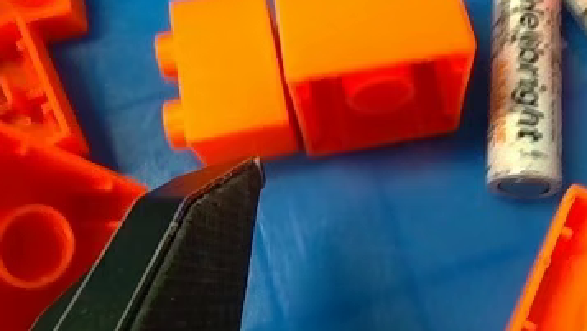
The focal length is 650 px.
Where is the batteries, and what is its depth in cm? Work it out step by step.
Position in the image: (526, 78)
Opposite edges: (490, 79), (561, 79)
Size in pixels = 561 - 490 = 71 px
Physical size ≈ 1.4 cm
Distance from the camera = focal length × physical size / size in pixels = 650 × 1.4 / 71 = 12.8 cm
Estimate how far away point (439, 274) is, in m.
0.119
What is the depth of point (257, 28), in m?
0.124
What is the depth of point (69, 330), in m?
0.061
